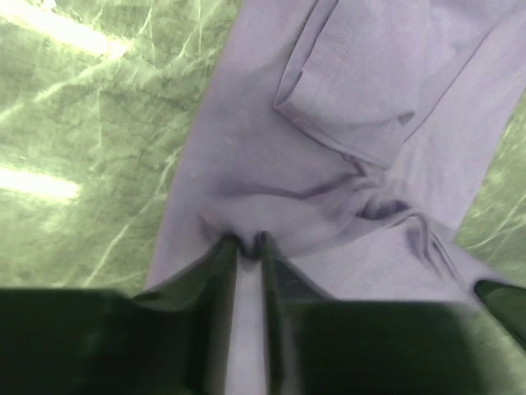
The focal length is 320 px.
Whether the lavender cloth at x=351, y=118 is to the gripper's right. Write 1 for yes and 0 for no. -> 1
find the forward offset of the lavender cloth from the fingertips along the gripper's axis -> 2.6 inches.
